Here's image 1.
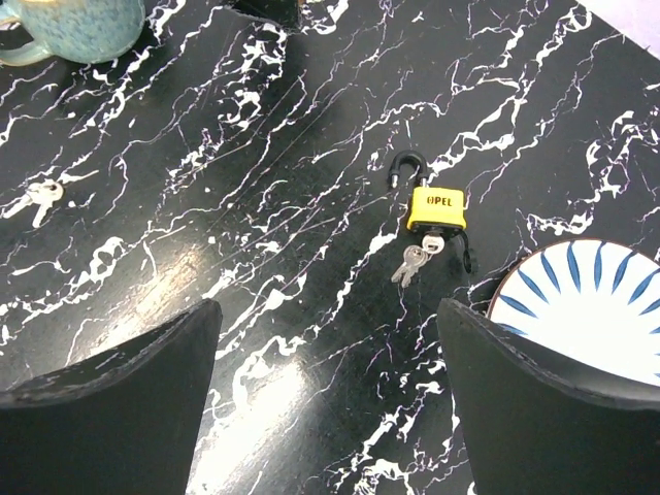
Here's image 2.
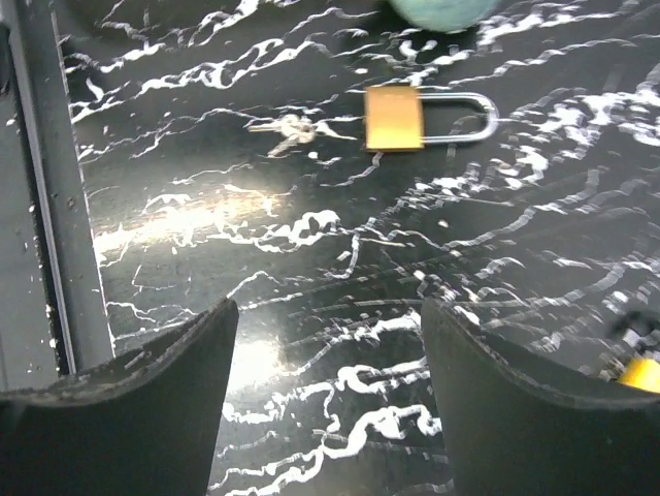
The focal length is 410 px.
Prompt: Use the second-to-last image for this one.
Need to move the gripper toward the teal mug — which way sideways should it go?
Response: Left.

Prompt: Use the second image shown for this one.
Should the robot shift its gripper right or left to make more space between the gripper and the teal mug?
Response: Left.

